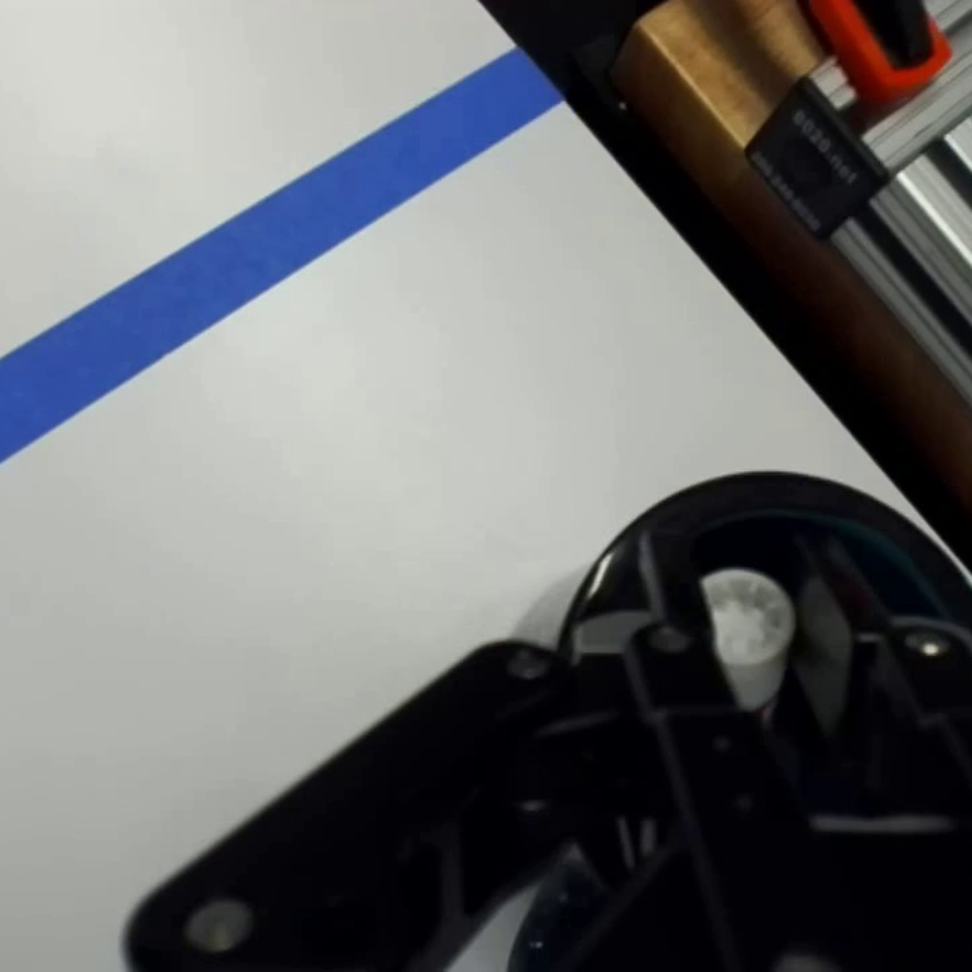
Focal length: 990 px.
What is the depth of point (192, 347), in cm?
27.6
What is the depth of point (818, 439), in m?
0.32
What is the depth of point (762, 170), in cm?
30.4
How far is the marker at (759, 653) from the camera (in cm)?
17.5
